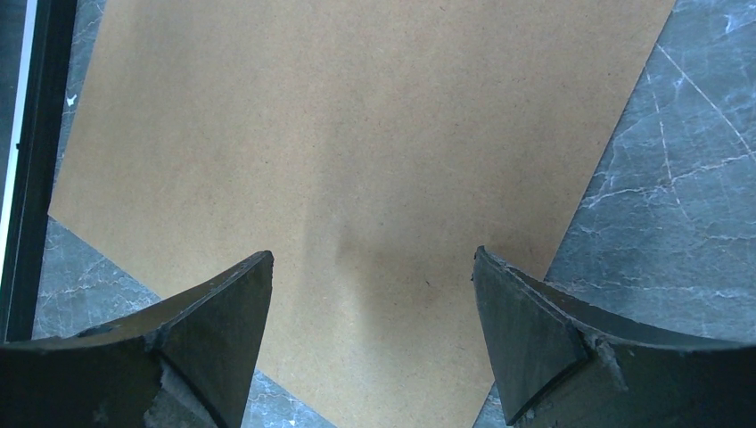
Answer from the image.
> From the fingertips, how far forward (along the gripper axis) is the brown board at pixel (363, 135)?
5.8 cm
> what's the side-to-side gap from the fingers to the brown board
Left by 0.4 cm
